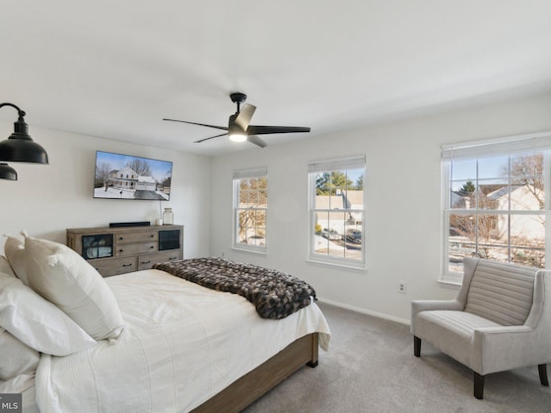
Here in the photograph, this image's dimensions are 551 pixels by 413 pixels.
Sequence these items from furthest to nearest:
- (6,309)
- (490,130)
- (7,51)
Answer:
(490,130) > (7,51) > (6,309)

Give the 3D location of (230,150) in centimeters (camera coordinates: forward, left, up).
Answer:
(518, 86, 106)

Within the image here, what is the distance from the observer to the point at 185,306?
1877 mm

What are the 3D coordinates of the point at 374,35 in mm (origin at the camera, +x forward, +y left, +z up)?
(1748, -619, 1074)

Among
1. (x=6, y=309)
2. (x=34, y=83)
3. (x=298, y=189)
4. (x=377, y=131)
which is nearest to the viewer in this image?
(x=6, y=309)

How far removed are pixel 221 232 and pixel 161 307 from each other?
374 cm

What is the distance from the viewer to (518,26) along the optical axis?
1669 millimetres

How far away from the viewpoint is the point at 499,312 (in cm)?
243

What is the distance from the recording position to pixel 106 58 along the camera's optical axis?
6.54ft

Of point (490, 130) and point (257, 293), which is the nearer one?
point (257, 293)

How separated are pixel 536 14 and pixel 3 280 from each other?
10.3ft

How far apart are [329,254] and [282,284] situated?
78.8 inches

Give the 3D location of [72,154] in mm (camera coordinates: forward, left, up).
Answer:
(3973, 2982, 767)

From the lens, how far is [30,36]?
1725mm

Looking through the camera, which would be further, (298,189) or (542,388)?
(298,189)

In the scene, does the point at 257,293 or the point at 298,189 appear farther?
the point at 298,189

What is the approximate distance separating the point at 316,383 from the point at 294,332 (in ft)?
1.40

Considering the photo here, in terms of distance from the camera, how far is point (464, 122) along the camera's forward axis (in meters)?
3.01

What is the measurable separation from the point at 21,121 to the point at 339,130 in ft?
11.2

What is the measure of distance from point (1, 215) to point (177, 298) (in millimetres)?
3134

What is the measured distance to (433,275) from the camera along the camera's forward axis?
317cm

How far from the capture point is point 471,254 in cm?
305

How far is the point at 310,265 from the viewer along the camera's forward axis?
422 centimetres
